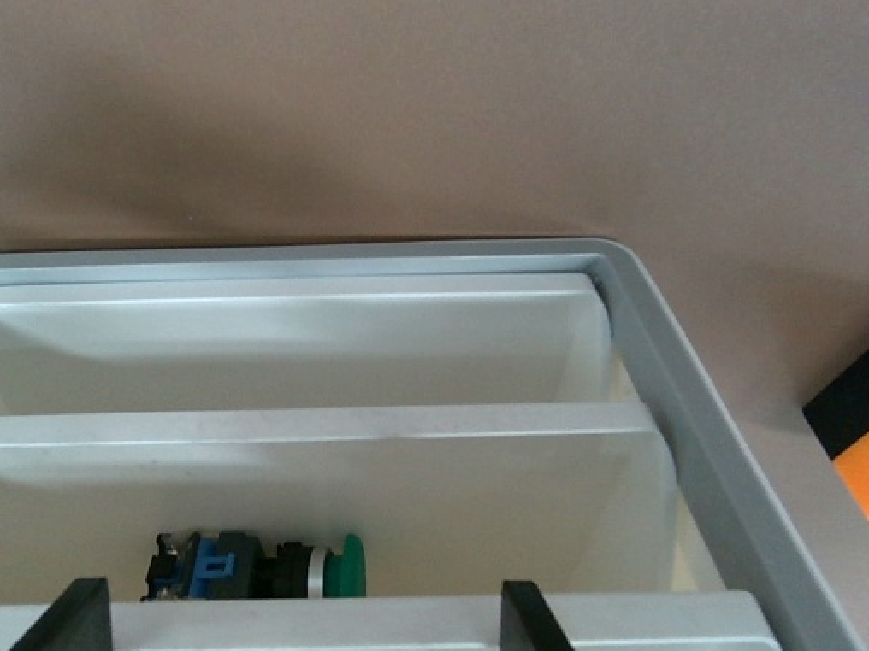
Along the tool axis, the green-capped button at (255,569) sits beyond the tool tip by 7.6 centimetres.
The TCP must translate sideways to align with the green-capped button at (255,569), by 2.3 centimetres left.
